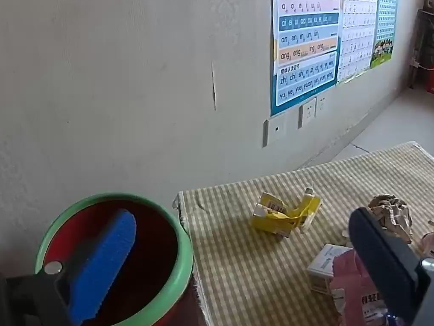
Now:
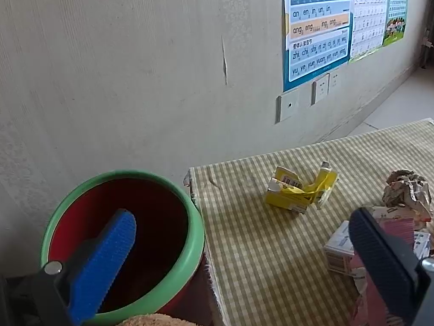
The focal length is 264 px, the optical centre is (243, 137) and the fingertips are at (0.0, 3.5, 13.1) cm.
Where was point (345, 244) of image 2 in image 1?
[327, 267]
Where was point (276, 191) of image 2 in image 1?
[261, 216]
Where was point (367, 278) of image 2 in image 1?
[347, 298]
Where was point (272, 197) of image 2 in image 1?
[258, 221]
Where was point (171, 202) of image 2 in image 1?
[161, 225]
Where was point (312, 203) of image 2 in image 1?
[296, 227]
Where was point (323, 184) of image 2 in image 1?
[307, 209]
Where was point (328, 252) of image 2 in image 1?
[311, 274]
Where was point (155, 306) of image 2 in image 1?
[147, 323]
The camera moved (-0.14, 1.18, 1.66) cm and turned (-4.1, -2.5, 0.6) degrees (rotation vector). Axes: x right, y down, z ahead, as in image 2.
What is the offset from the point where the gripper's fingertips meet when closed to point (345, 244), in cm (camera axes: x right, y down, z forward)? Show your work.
Same point in image 1: (327, 267)
Lens distortion: too large to triangulate
Depth ≈ 25.1 cm
Right of the camera ≈ 11.0 cm
Down from the camera ≈ 11.5 cm
Offset = (right, down, depth) - fingertips = (11.0, 11.5, 25.1) - (0.0, 3.5, 13.1) = (11.0, 8.0, 12.0) cm
Would closing now pinch that exact spot? no
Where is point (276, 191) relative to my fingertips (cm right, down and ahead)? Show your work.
Same point in image 1: (261, 216)
Lens distortion: small
Corrected for the turn = (261, 216) rotated by (4.1, 2.5, -0.6) degrees = (273, 196)
Shift in y = 196 - 191 = 5 px, too small to triangulate
Depth ≈ 32.6 cm
Right of the camera ≈ 4.2 cm
Down from the camera ≈ 6.9 cm
Offset = (right, down, depth) - fingertips = (4.2, 6.9, 32.6) - (0.0, 3.5, 13.1) = (4.2, 3.4, 19.5) cm
Would closing now pinch that exact spot? no
